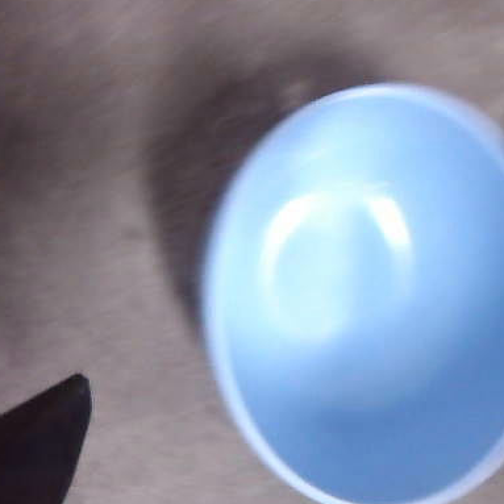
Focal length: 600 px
Operator: How far to the side of the end effector does the glossy round blue bowl seen at column 373, row 303 lie (mm)?
Robot: 25 to the right
Operator: Along the approach vector, what's the offset from the TCP to the glossy round blue bowl seen at column 373, row 303 (mm)? Leave out the unit.
Robot: 115
